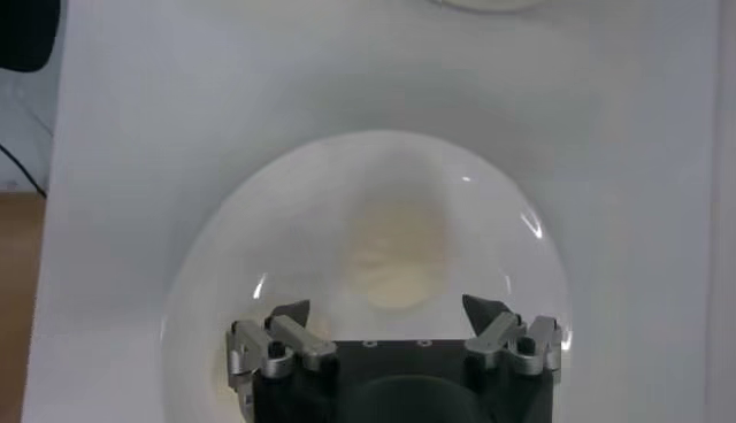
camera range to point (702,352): 386 mm.
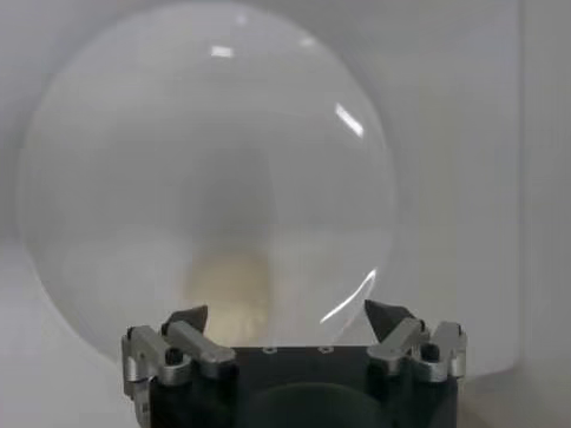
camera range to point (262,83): 342 mm.
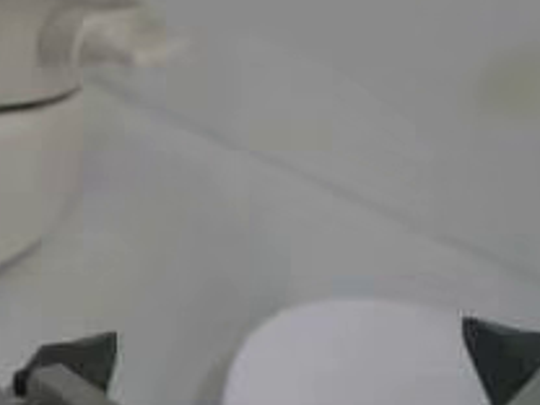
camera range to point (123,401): 364 mm.
